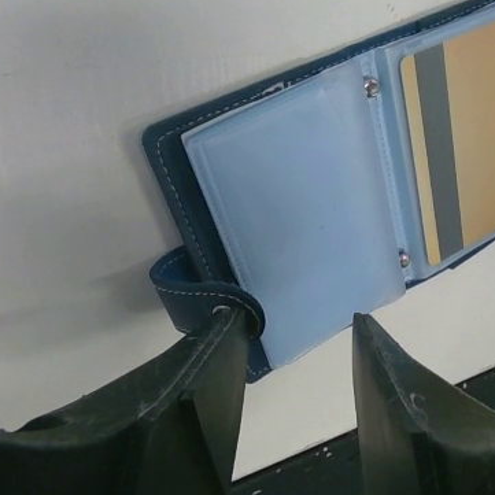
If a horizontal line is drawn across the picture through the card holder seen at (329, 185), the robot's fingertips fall below it.
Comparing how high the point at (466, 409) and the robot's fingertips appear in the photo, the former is lower.
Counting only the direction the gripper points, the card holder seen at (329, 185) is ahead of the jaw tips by 53 mm.
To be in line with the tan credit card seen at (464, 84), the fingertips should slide 59 mm right.
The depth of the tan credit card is 196 mm.
